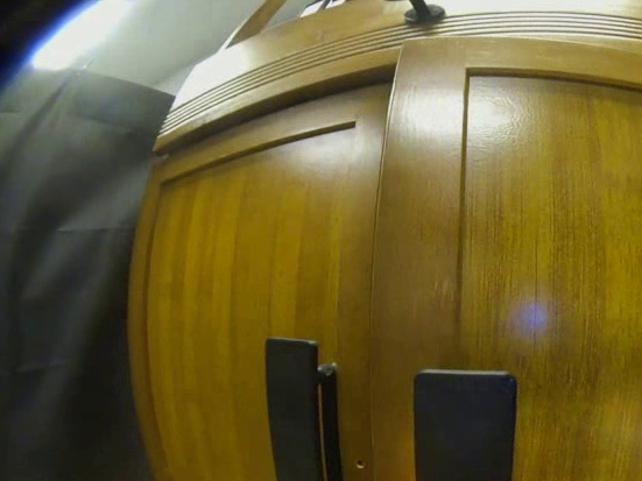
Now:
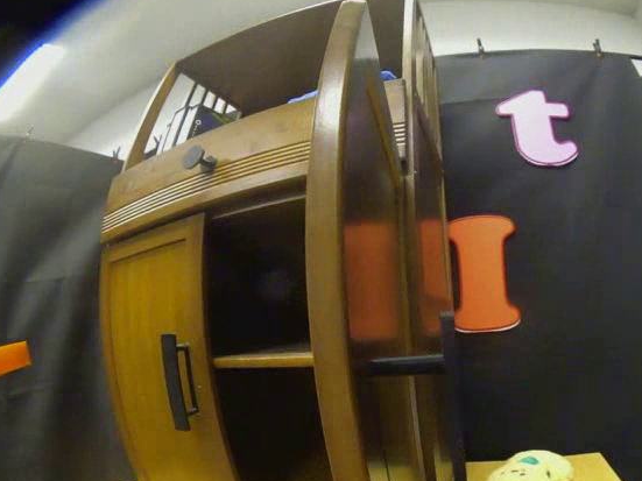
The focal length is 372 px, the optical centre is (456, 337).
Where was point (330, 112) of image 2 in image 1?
moved
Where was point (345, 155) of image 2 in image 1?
moved
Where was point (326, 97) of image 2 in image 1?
moved
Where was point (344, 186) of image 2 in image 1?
moved
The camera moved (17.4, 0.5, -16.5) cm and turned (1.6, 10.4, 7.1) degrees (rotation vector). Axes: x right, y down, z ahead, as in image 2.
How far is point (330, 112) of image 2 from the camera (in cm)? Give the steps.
Match in image 1: it moved, so can't triangulate
Estimated depth ~ 10.2 cm
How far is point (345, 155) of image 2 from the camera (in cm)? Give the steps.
Match in image 1: it moved, so can't triangulate
Estimated depth ~ 10.5 cm
